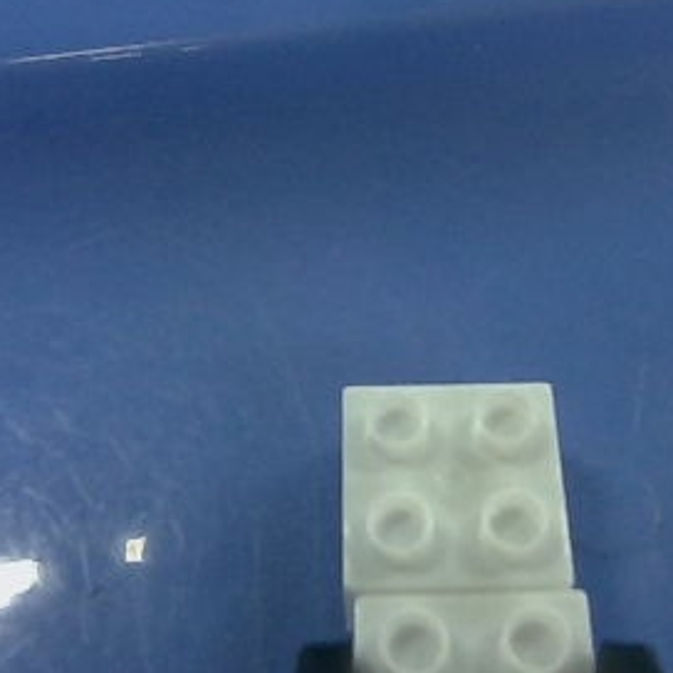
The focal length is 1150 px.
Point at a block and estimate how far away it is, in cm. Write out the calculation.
Pixel: (454, 505)
Edges: (345, 493), (563, 489)
Apparent span = √((563 - 345)² + (493 - 489)²) = 218 px
Real span ≈ 3.2 cm
Depth = focal length × real span / apparent span = 1150 × 3.2 / 218 = 16.9 cm
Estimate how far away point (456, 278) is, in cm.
21.1
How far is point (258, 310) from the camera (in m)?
0.207
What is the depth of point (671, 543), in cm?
18.4
